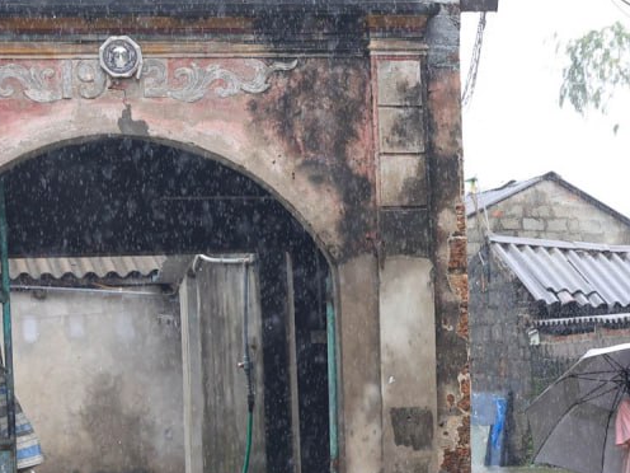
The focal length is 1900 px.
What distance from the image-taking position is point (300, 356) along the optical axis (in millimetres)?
14280

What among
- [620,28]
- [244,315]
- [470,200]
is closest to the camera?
[244,315]

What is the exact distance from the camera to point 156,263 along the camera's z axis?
76.0 ft

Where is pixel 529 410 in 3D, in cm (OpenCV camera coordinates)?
(171, 139, 1510)

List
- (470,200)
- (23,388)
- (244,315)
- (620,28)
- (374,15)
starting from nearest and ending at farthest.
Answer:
(374,15) → (244,315) → (23,388) → (470,200) → (620,28)

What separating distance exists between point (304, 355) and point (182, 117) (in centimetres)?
411

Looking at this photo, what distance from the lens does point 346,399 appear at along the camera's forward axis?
34.0ft

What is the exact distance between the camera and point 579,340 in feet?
93.8

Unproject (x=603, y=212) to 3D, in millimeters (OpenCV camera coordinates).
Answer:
(5476, -452, 35739)

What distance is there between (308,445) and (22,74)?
4916mm

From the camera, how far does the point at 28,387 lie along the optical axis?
76.2 ft

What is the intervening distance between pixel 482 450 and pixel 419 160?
66.2 ft

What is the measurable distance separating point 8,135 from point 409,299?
234cm

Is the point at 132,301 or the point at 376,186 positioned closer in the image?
the point at 376,186

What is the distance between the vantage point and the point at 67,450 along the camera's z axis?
23.2m

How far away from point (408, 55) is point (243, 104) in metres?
0.94

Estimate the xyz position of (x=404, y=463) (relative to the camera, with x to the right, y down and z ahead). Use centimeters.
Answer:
(48, 123, 1029)

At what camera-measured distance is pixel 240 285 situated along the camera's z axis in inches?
635

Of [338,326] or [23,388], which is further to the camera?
[23,388]

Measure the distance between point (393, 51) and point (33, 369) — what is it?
1362cm

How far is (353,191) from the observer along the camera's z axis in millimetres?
10469

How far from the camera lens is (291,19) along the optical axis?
10.5 meters
